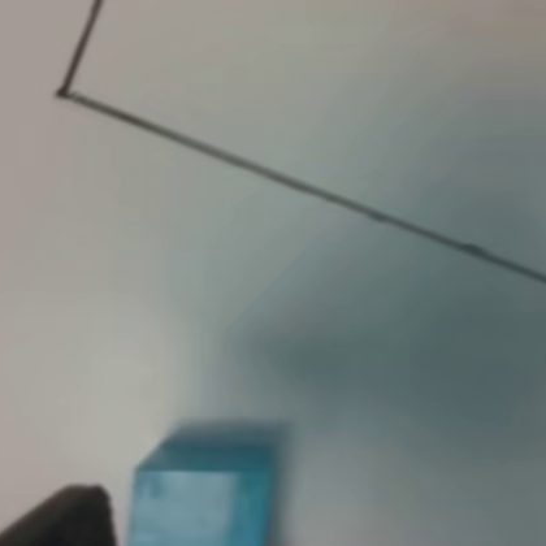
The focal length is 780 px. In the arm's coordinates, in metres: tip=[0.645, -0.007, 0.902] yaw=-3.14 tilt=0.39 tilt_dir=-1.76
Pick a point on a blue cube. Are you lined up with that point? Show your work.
Blue cube: pixel (204, 519)
Where the gripper would land: (364, 400)
Gap right in the image ≈ -0.050 m
Gap up in the image ≈ -0.030 m
Image right, in the arm's axes = (cos(yaw), sin(yaw)) = (cos(-3.14), sin(-3.14)) = (-1.000, -0.002)
Image up, in the arm's axes = (-sin(yaw), cos(yaw)) = (0.002, -1.000)
Move = gap right × image right + gap up × image up = -0.050 × (-1.000, -0.002) + (-0.030) × (0.002, -1.000) = (0.050, 0.030) m
New position = tip + move = (0.645, -0.007) + (0.050, 0.030) = (0.695, 0.023) m
Length of the move = √(0.050² + 0.030²) = 0.058 m
Lined up (within 0.02 m)? 0.058 ≥ 0.02, so no
